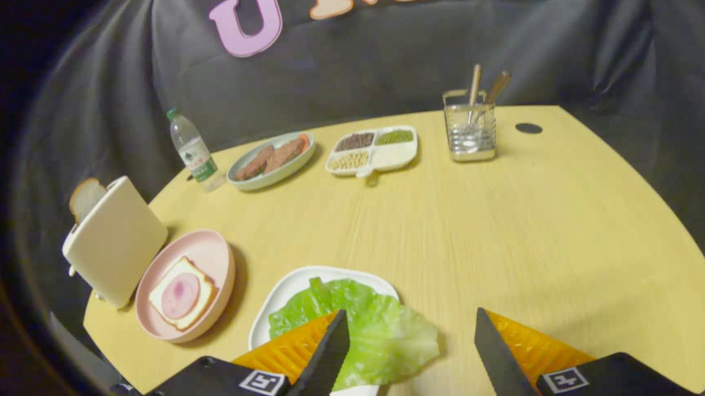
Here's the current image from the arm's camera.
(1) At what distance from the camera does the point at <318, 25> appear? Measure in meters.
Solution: 0.624
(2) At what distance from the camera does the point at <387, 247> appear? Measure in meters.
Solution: 0.301
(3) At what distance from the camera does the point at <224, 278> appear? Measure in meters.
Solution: 0.290
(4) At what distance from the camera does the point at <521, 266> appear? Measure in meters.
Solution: 0.220
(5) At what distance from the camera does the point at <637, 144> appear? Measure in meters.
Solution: 0.464
